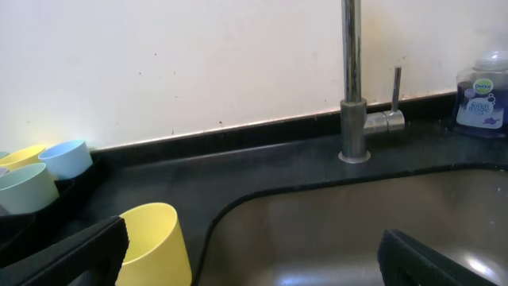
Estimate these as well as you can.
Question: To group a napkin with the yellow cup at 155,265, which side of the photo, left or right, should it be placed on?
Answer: left

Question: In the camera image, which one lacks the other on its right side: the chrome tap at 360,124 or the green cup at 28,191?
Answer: the chrome tap

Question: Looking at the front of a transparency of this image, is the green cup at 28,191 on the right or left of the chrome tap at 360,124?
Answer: left

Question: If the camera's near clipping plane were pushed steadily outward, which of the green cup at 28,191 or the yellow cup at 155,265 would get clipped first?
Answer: the yellow cup

